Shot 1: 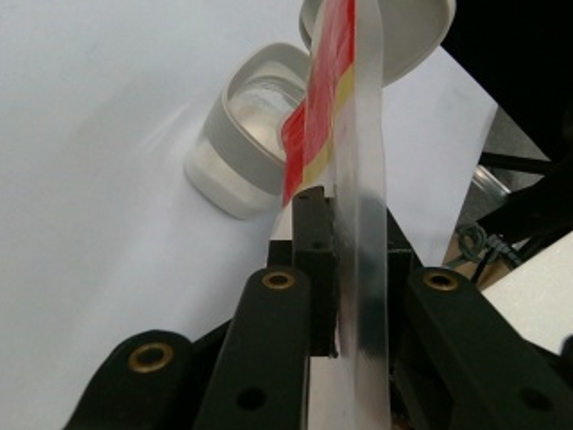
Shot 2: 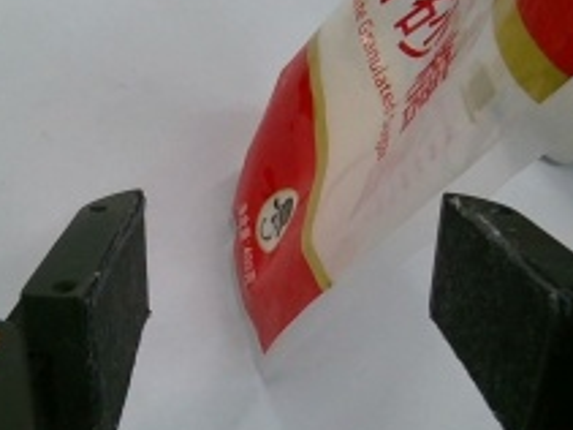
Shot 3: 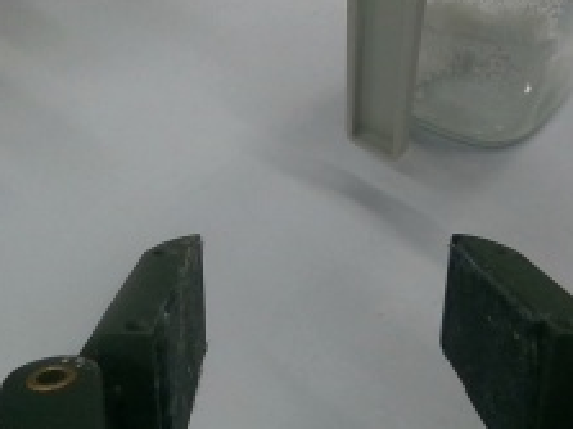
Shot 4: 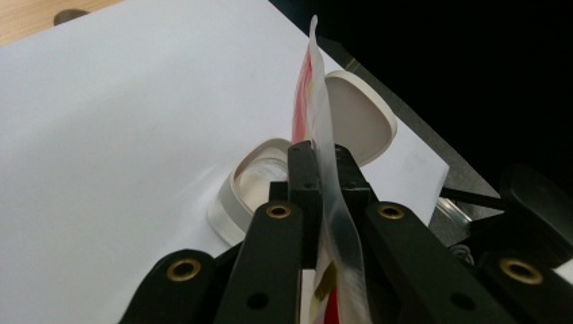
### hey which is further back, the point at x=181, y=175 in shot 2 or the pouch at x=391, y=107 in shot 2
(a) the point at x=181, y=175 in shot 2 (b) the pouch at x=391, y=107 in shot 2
a

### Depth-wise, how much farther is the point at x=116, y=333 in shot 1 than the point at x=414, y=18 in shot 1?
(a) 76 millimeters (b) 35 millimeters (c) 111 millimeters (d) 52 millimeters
d

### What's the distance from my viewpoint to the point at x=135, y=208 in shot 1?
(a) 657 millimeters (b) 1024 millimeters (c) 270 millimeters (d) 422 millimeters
c

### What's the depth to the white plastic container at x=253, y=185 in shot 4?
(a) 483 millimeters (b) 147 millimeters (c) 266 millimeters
c

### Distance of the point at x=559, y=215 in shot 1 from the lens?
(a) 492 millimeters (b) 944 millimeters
a

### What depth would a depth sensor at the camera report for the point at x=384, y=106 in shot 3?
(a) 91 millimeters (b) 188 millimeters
b

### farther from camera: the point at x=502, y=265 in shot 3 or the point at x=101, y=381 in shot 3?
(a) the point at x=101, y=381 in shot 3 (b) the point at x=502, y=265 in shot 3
b

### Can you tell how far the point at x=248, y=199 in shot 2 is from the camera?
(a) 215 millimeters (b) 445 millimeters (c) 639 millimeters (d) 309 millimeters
a

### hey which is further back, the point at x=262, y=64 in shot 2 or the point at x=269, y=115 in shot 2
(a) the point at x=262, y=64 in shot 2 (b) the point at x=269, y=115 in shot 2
a

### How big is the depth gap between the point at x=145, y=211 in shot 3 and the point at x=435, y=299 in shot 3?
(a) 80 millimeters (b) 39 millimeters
b

